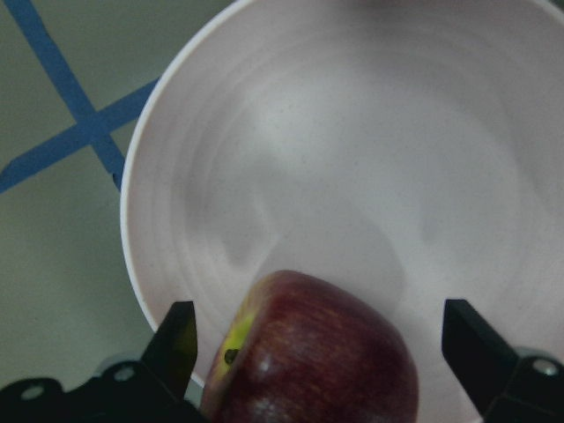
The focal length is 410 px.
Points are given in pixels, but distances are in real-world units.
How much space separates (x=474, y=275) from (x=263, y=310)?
0.349 feet

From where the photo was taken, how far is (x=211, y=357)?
18.3 cm

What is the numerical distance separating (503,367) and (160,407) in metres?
0.084

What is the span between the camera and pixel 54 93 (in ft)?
0.568

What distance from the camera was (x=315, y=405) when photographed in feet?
0.382

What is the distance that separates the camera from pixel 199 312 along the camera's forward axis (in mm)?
185

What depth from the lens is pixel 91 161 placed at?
0.181 metres

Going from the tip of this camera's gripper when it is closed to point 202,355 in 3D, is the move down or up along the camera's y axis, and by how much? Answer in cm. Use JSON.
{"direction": "down", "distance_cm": 2.5}

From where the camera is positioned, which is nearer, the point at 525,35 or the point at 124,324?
the point at 525,35

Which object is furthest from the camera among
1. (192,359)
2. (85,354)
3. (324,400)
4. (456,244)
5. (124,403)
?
(85,354)

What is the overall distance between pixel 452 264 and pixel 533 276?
1.35 inches

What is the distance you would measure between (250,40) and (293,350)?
10.7 cm

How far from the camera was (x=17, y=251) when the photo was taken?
0.194 metres

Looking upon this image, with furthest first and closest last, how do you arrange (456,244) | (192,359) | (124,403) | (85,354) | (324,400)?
1. (85,354)
2. (456,244)
3. (192,359)
4. (324,400)
5. (124,403)

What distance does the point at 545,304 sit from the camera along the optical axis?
17.9 centimetres

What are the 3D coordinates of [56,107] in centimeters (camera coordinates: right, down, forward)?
(-9.9, -4.4, 17.5)

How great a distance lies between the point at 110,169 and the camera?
182mm

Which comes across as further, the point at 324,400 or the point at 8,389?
the point at 324,400

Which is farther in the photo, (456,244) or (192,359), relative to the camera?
(456,244)

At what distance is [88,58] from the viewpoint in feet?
0.555

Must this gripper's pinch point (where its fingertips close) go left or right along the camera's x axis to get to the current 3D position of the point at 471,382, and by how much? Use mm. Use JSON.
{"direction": "right", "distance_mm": 42}

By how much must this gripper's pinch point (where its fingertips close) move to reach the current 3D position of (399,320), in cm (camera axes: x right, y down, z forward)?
(4.1, 1.4, 3.6)

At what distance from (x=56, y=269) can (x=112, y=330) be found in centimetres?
4.0

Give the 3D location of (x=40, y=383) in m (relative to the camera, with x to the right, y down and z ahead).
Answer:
(-0.057, 0.040, 0.095)

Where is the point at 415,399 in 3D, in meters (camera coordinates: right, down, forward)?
(0.042, 0.064, 0.138)

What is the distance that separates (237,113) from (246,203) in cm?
3.9

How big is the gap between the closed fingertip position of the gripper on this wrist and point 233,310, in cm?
4.9
